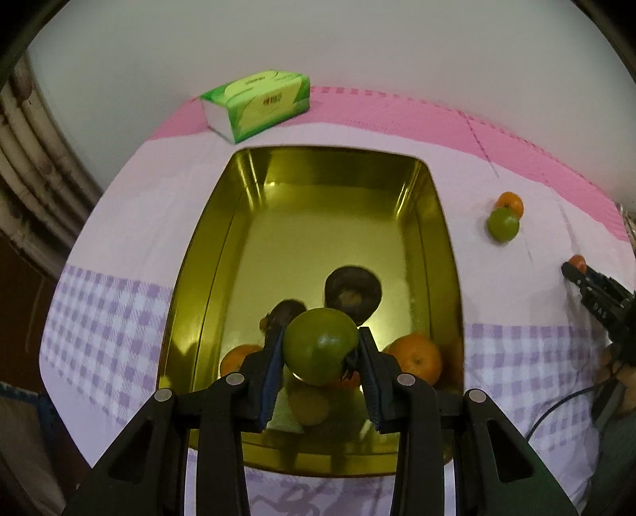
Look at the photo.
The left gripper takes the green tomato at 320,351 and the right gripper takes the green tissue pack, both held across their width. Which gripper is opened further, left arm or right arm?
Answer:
right arm
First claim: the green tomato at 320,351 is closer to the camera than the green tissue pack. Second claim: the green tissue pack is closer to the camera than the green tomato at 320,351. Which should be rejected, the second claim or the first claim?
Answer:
the second claim
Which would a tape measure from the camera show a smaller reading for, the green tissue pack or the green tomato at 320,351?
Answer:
the green tomato
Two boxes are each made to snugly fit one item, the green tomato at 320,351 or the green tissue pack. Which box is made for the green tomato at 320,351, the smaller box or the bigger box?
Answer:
the smaller box
